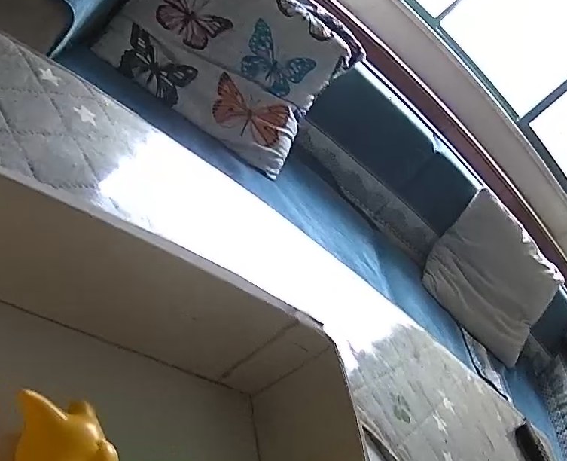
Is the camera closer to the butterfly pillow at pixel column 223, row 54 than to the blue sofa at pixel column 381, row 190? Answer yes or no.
Yes.
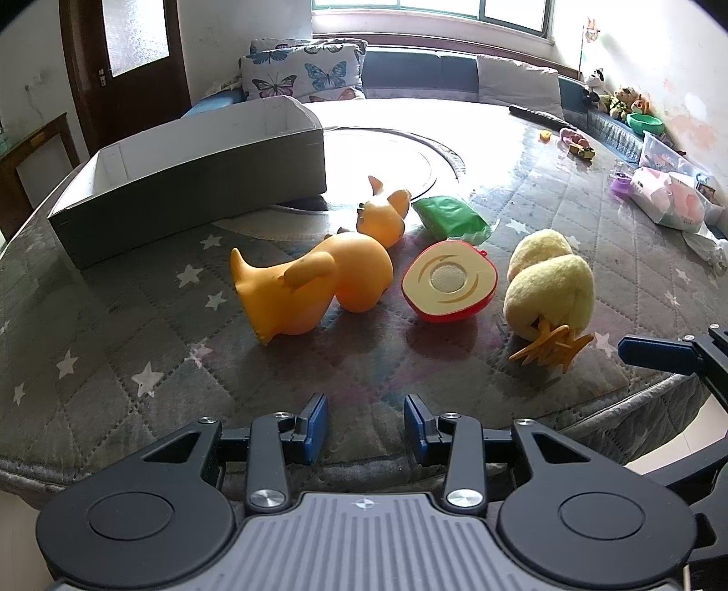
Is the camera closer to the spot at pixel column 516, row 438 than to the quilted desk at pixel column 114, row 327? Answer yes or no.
Yes.
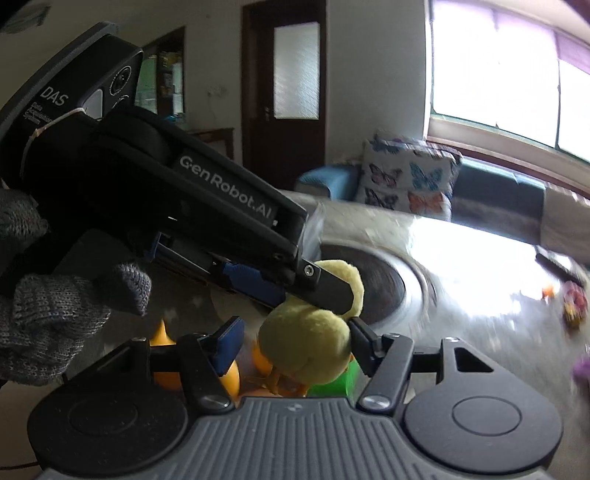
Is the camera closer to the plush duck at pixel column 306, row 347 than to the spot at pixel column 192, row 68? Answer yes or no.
Yes.
